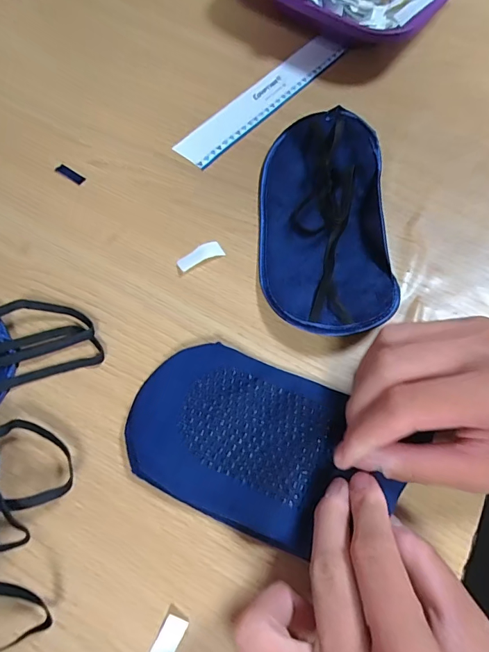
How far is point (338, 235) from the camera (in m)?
0.273
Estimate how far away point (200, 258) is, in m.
0.282
